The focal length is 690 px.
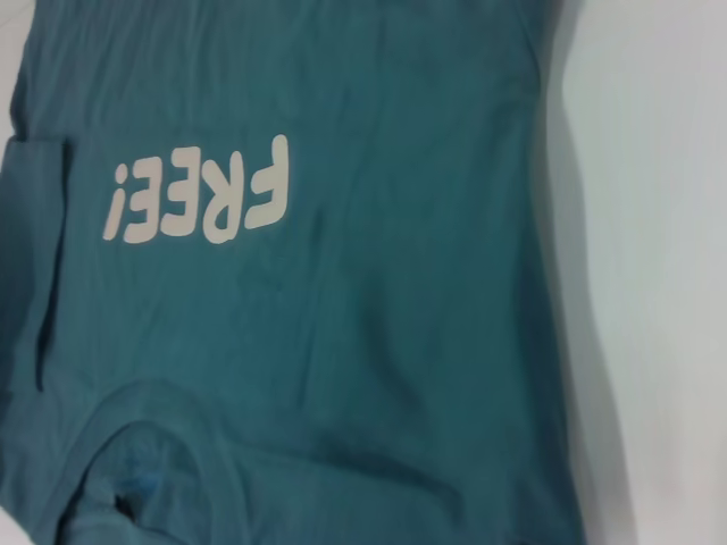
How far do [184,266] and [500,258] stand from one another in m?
0.207

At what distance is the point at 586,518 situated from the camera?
24.0 cm

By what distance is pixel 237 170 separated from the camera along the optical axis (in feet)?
1.266

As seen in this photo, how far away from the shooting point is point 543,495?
0.796ft

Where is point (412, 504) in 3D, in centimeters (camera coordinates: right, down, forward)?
(1.7, 9.2, 27.6)

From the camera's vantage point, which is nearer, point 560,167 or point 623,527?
point 623,527

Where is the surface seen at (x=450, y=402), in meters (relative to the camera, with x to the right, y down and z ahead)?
(0.032, 0.051, 0.273)

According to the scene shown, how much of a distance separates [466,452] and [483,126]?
5.17 inches

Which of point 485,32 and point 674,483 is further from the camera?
point 485,32

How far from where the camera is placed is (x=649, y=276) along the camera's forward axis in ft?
0.786

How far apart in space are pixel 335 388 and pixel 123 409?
0.557ft

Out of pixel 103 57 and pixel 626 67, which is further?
pixel 103 57

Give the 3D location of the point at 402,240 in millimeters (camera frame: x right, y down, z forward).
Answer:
(14, -15, 303)

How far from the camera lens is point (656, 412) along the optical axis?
0.232m

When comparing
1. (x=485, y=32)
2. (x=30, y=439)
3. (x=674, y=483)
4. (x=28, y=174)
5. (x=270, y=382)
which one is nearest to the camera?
(x=674, y=483)

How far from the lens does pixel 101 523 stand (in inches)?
16.15

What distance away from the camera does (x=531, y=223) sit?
261 mm

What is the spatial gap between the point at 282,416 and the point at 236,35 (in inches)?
8.89

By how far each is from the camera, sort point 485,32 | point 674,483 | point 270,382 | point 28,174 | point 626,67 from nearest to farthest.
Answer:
1. point 674,483
2. point 626,67
3. point 485,32
4. point 270,382
5. point 28,174

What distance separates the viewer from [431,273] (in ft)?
0.952

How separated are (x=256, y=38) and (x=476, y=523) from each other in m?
0.287

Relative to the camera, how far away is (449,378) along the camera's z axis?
0.903 ft

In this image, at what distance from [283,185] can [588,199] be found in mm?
164
